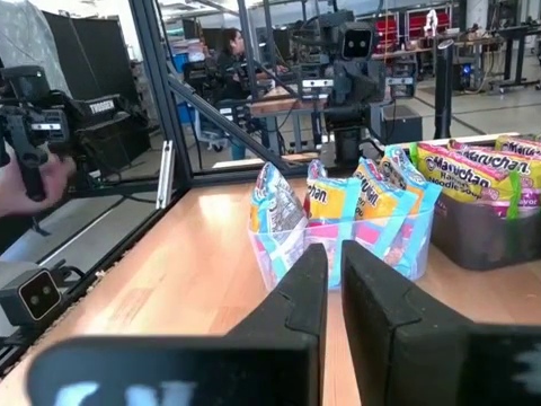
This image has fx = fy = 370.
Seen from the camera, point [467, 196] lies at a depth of 38 cm.
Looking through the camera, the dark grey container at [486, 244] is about 37 cm away.
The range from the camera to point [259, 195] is 39 cm.
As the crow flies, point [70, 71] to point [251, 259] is 331 cm.
